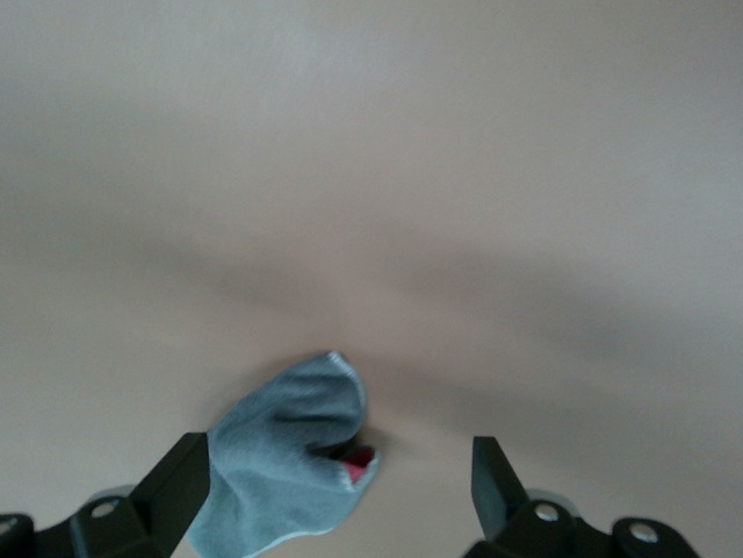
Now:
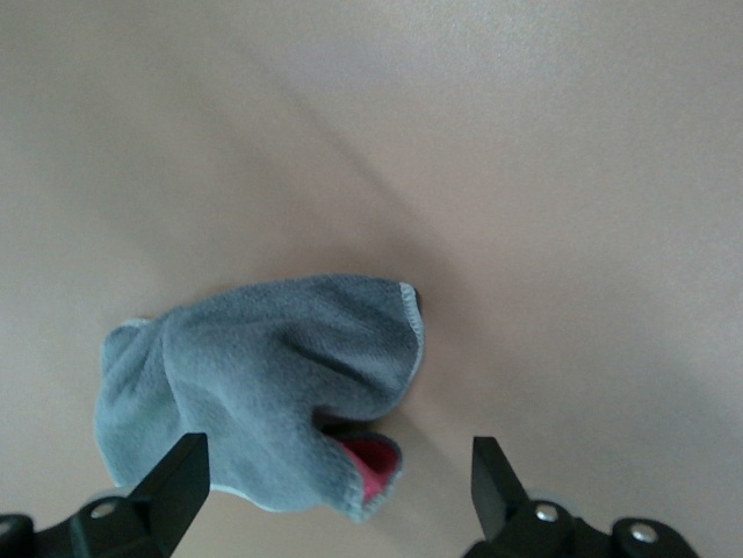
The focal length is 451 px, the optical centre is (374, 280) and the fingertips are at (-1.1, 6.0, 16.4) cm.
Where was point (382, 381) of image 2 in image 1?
[344, 414]
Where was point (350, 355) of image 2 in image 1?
[317, 408]
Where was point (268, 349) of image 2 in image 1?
[269, 427]
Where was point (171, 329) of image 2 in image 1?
[211, 444]
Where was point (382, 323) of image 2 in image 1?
[328, 381]
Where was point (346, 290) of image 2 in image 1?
[300, 373]
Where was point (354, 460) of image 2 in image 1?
[342, 463]
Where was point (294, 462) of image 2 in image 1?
[305, 476]
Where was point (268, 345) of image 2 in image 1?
[269, 425]
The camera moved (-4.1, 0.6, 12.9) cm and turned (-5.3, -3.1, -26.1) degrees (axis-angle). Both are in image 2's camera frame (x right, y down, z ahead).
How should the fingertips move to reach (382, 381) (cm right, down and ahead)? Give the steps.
Match in image 1: (344, 414)
Lens distortion: small
Corrected for the turn = (344, 414) rotated by (5.3, 3.1, 26.1) degrees = (323, 350)
Shift in x = 323 - 382 = -59 px
Pixels from centre = 323 - 374 = -51 px
Depth = (focal length * move right - pixels from centre * move ahead) / shift = (451 * (-4.1) - (-51) * 12.9) / (-59) = (-1849.1 - (-657.9)) / (-59) = -1191.2 / (-59) = 20.2 cm
Right of the camera = (x - centre x) * depth / focal length = (382 - 374) * 20.2 / 451 = 0.4 cm
Down from the camera = (y - centre y) * depth / focal length = (381 - 280) * 20.2 / 451 = 4.5 cm
From the fingertips = (right, down, depth) - fingertips = (0.4, 4.5, 20.2) - (-1.1, 6.0, 16.4) = (1.5, -1.5, 3.8) cm
Would closing now pinch that exact spot? no
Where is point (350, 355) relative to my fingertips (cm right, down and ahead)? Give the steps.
Match in image 1: (317, 408)
Lens distortion: small
Corrected for the turn = (317, 408) rotated by (5.3, 3.1, 26.1) degrees = (302, 333)
Shift in x = 302 - 350 = -48 px
Pixels from centre = 302 - 374 = -72 px
Depth = (focal length * move right - pixels from centre * move ahead) / shift = (451 * (-4.1) - (-72) * 12.9) / (-48) = (-1849.1 - (-928.8)) / (-48) = -920.3 / (-48) = 19.2 cm
Right of the camera = (x - centre x) * depth / focal length = (350 - 374) * 19.2 / 451 = -1.0 cm
Down from the camera = (y - centre y) * depth / focal length = (355 - 280) * 19.2 / 451 = 3.2 cm
From the fingertips = (right, down, depth) - fingertips = (-1.0, 3.2, 19.2) - (-1.1, 6.0, 16.4) = (0.1, -2.8, 2.8) cm
Would closing now pinch that exact spot? no
